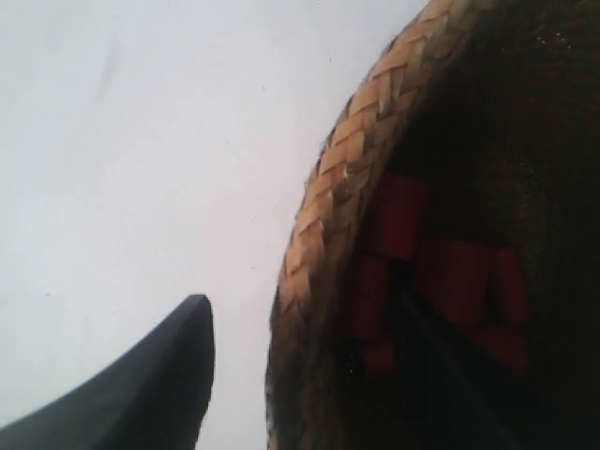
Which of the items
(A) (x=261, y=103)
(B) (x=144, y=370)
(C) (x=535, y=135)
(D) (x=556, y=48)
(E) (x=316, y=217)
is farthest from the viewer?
(A) (x=261, y=103)

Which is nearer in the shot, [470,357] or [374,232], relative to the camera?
[470,357]

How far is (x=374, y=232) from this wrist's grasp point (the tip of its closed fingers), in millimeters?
193

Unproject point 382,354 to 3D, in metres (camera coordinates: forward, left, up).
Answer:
(0.310, -0.056, -0.101)

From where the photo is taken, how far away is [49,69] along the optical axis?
0.327 m

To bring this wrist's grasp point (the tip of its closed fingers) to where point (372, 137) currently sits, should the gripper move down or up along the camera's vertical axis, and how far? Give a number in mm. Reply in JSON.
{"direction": "up", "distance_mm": 48}

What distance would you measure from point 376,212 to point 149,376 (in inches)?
9.50

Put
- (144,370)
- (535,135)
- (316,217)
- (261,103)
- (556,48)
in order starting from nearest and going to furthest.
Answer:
(144,370) → (316,217) → (556,48) → (535,135) → (261,103)

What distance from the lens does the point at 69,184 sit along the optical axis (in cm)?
32.5

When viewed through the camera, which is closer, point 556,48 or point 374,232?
point 556,48

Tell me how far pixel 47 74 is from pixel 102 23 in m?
0.053

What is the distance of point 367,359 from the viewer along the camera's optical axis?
30.9 cm

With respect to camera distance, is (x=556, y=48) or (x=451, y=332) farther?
(x=556, y=48)

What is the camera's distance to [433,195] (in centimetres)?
35.5

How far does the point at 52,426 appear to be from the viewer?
64 mm

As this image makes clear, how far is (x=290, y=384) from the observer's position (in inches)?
4.21

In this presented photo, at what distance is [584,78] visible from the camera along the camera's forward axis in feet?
0.722

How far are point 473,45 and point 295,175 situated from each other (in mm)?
221

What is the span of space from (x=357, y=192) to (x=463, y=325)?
235 mm

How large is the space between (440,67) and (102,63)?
28.4 cm

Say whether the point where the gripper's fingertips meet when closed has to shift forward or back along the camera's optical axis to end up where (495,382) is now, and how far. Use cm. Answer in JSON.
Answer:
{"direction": "back", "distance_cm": 4.3}

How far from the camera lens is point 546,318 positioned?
1.126ft

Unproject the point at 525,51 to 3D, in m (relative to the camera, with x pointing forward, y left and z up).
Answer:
(0.199, -0.097, 0.065)

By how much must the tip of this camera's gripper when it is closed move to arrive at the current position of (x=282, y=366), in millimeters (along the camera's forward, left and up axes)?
(-13, 5, -6)

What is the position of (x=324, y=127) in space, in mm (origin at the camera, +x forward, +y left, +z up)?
(352, -20, 58)

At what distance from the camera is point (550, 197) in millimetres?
342

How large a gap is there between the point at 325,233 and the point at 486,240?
283 mm
